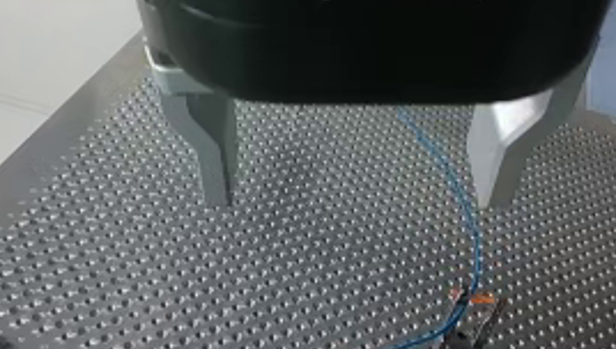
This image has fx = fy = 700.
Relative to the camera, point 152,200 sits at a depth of 71.8 cm.
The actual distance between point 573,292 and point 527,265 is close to 5.2 cm.
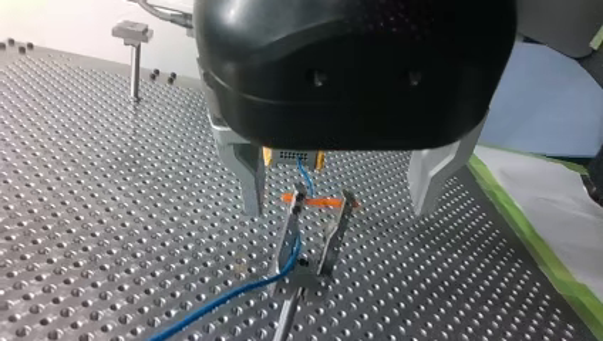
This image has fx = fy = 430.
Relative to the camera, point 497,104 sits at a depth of 107.2 cm.
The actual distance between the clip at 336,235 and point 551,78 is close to 117.3 cm.
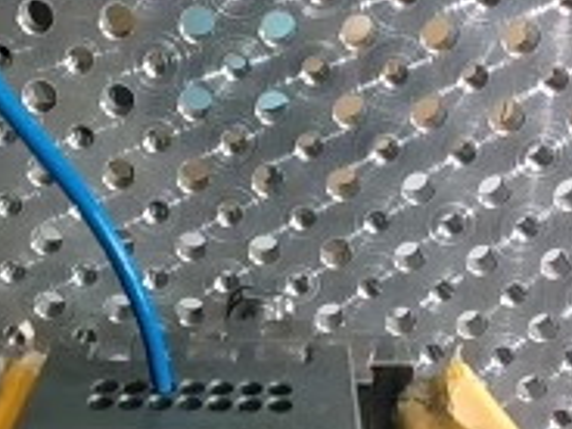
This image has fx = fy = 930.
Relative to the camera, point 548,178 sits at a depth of 25.4 cm.
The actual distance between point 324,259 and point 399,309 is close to 2.8 cm.
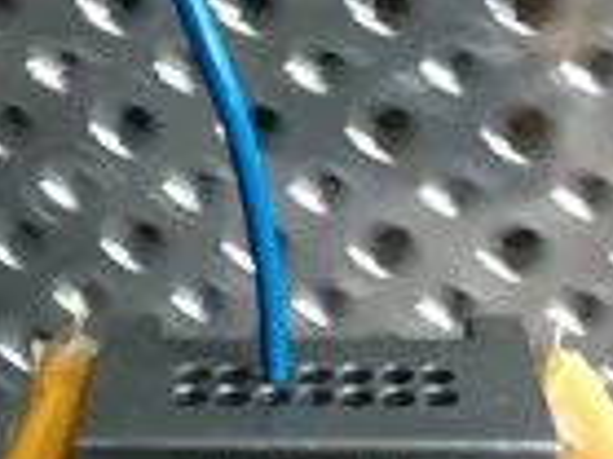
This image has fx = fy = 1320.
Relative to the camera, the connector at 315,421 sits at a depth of 11.6 cm.
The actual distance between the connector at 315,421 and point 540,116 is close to 9.2 cm.
